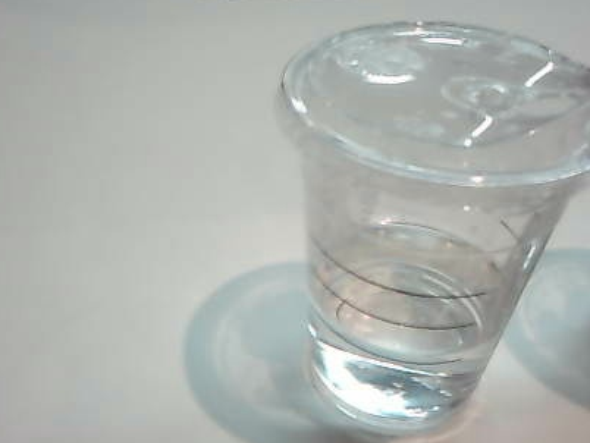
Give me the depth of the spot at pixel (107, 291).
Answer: Approximately 0.300m.
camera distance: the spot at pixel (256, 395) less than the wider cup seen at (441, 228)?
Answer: No.
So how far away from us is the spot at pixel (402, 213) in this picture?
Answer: Approximately 0.176m.
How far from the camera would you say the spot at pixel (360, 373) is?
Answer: Approximately 0.232m.
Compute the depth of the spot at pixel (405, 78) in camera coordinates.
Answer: Approximately 0.201m.
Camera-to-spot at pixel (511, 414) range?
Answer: Approximately 0.257m.
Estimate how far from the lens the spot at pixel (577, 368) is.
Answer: Approximately 0.276m.
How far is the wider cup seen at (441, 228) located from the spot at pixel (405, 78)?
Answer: Approximately 0.050m.
